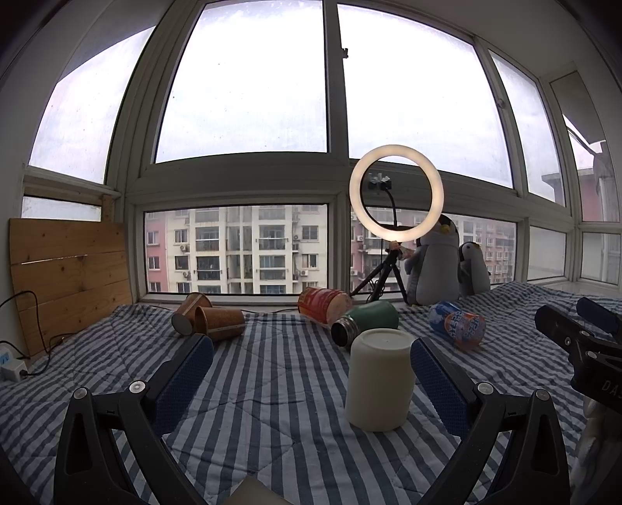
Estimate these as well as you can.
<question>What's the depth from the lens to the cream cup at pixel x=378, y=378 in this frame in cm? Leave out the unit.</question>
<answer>19.9</answer>
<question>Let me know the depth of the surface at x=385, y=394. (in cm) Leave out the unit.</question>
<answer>19.7</answer>
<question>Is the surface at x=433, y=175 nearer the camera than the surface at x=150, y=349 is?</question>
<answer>No</answer>
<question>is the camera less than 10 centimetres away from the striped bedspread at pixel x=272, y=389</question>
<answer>No</answer>
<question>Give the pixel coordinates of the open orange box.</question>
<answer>Can't see any open orange box</answer>
